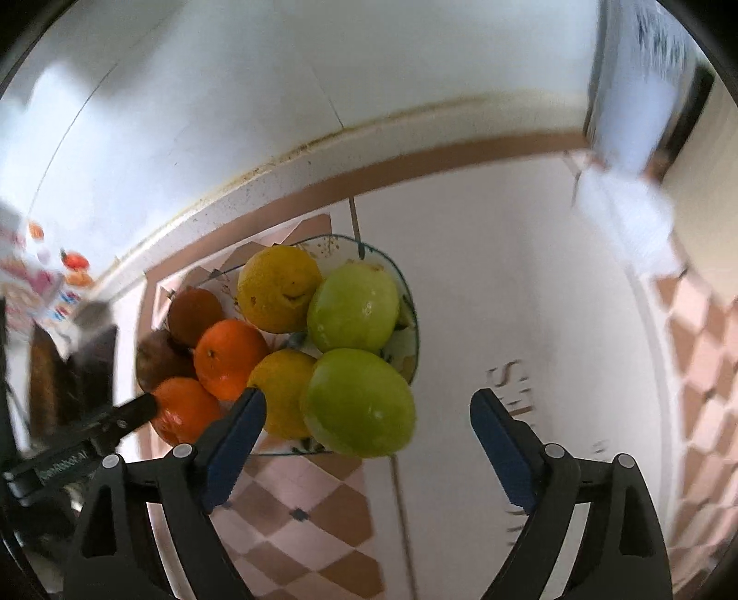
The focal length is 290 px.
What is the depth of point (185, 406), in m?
0.17
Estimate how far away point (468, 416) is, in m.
0.17
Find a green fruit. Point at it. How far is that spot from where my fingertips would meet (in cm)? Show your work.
Where the fingertips would meet: at (369, 392), depth ≈ 12.9 cm
Green fruit: at (357, 405), depth ≈ 11.8 cm
Forward = object depth − fingertip depth = 11.8 − 12.9 = -1.1 cm
Right of the fingertips ≈ -0.5 cm
Down from the fingertips ≈ 0.3 cm
Straight-line distance = √(forward² + right² + down²) = √((-1.1)² + (-0.5)² + 0.3²) = 1.2 cm
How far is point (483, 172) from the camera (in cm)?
21.9
